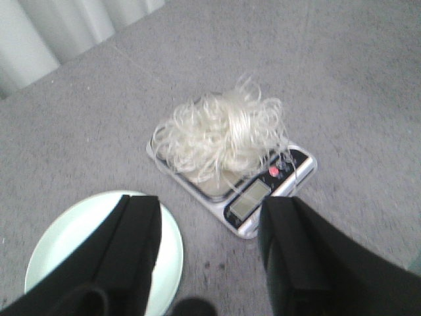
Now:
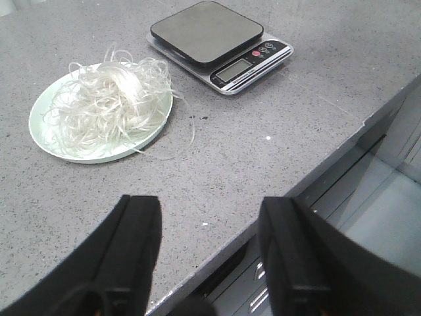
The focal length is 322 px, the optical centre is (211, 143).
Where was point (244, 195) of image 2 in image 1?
out of view
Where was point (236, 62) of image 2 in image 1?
[252, 187]
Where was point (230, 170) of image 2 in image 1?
out of view
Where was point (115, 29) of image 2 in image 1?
[111, 126]
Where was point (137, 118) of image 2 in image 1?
hidden
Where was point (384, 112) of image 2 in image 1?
out of view
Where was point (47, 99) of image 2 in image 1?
[41, 253]
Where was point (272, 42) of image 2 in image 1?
[291, 151]
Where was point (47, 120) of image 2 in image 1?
hidden
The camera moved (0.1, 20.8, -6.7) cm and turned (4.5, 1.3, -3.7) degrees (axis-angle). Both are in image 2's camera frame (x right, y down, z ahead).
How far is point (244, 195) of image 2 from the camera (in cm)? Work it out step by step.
In image 1: out of view, so can't triangulate
Depth by eye ~ 34.9 cm
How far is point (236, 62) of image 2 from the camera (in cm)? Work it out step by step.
In image 1: (252, 187)
Lens distortion: small
With the camera's turn undone = (252, 187) rotated by (-4.5, -1.3, 3.7) degrees = (241, 215)
Disparity in y = 215 - 62 = 153 px
Pixels from centre = 215 - 143 = 72 px
Depth = (focal length * move down - pixels from centre * move ahead) / disparity = (322 * 20.8 - 72 * (-6.7)) / 153 = (6697.6 - (-482.4)) / 153 = 7180 / 153 = 46.9 cm
